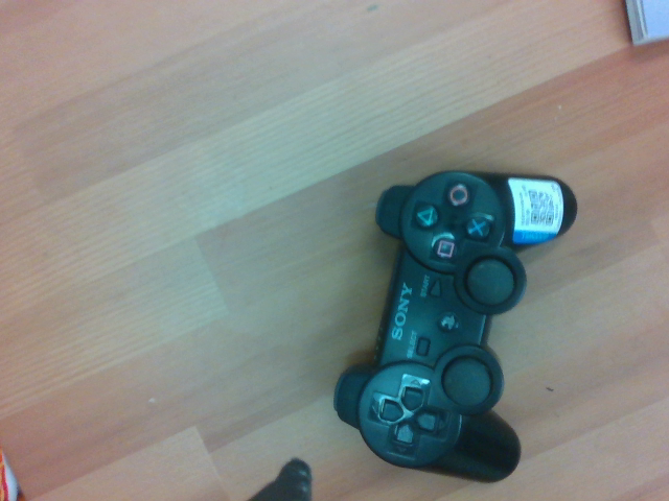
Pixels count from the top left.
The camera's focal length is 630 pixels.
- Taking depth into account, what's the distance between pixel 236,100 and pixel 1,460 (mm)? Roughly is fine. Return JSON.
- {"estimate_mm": 202}
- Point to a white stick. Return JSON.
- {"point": null}
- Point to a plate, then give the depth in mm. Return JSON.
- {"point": null, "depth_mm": null}
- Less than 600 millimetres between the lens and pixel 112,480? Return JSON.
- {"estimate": true}
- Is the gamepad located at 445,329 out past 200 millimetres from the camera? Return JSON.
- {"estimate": true}
